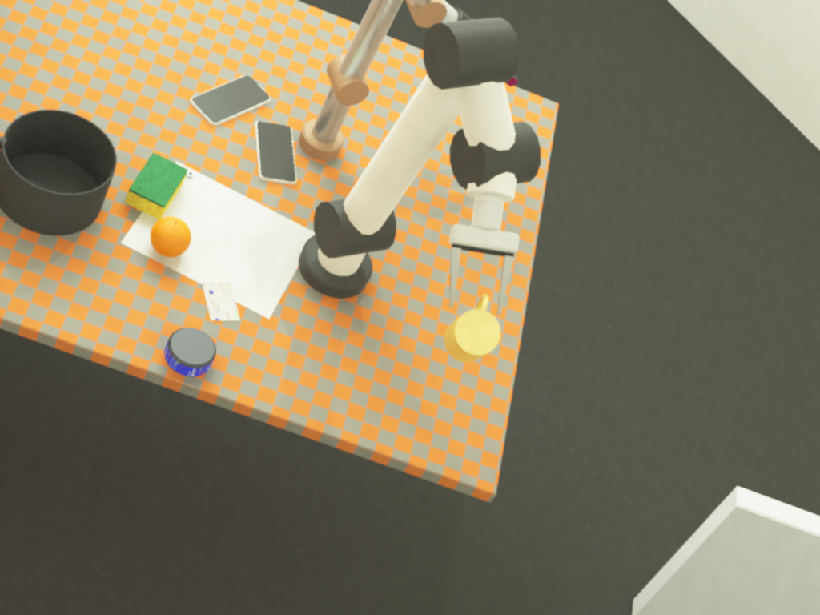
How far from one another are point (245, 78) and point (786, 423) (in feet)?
6.437

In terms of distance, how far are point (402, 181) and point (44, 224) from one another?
0.634 metres

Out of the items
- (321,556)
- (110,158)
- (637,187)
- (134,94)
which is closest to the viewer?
(110,158)

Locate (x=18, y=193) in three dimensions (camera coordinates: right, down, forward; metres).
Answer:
(-0.676, -0.197, 2.919)

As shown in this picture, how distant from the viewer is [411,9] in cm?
315.6

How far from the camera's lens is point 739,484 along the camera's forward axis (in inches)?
172.68

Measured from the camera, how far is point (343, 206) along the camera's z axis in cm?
301.4

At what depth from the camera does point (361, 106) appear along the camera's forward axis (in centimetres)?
346.7

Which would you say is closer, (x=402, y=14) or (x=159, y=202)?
(x=159, y=202)

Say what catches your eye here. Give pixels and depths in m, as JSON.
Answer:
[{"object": "pot", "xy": [54, 167], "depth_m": 3.078}, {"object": "phone", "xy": [275, 153], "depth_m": 3.289}]

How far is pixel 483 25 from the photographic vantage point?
2643mm

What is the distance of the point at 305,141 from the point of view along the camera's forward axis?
330.9cm

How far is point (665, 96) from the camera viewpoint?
208.00 inches

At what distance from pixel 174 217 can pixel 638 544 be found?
1666 mm

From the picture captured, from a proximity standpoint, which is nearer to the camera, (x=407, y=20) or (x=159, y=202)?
(x=159, y=202)

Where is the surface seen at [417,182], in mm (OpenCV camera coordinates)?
(15, -251, 3388)

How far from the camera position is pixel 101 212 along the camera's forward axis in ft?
10.026

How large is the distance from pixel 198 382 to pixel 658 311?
2071mm
